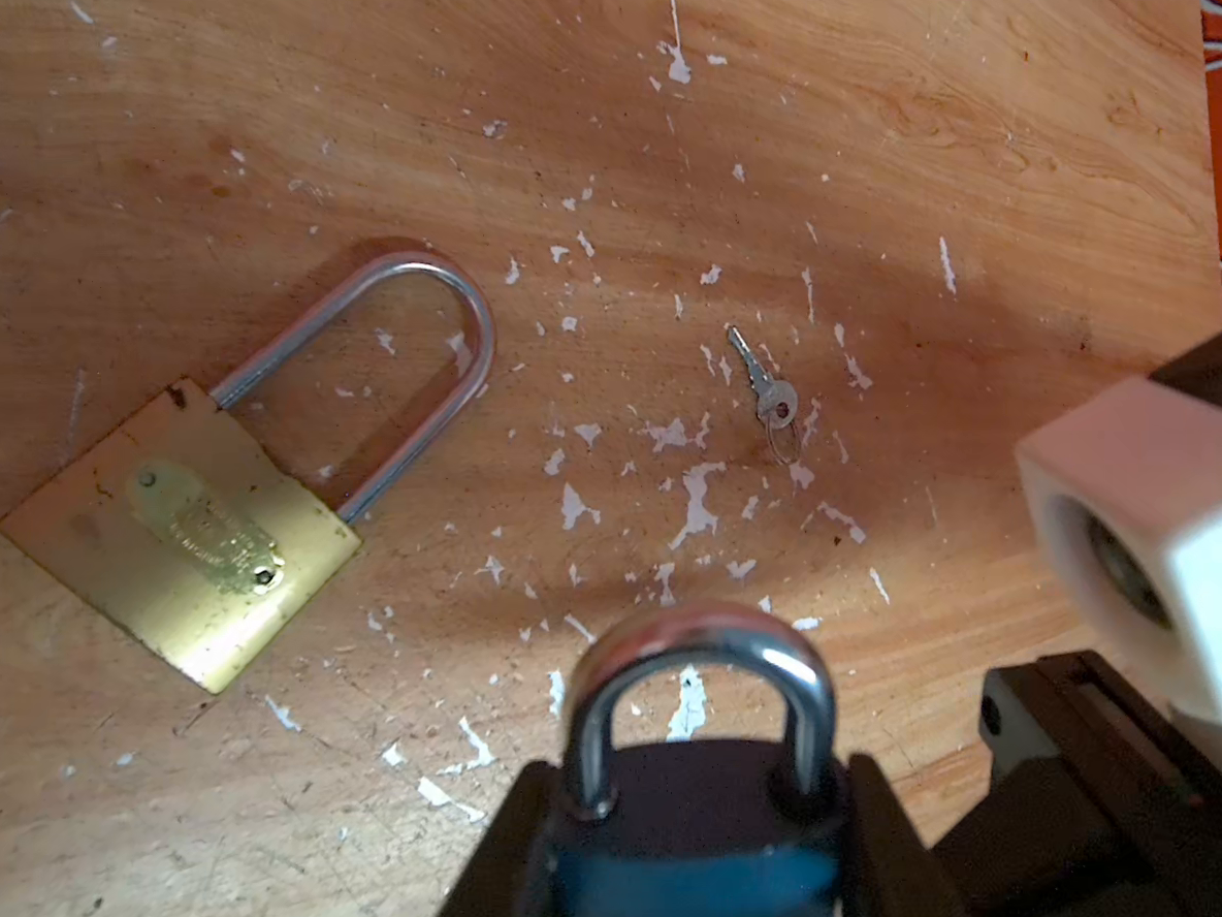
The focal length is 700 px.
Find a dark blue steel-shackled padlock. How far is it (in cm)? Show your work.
Location: (699, 828)
Edge pixels: (558, 807), (844, 807)
Size in the image = 844 - 558 = 286 px
Actual size ≈ 3.4 cm
Distance from the camera = focal length * actual size / size in the image = 700 * 3.4 / 286 = 8.3 cm
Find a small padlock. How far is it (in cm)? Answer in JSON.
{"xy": [189, 540], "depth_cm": 16.0}
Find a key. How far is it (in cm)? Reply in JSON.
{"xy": [774, 393], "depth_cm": 28.5}
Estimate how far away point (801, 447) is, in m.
0.293
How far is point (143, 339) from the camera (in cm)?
17.1
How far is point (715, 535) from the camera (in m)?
0.264
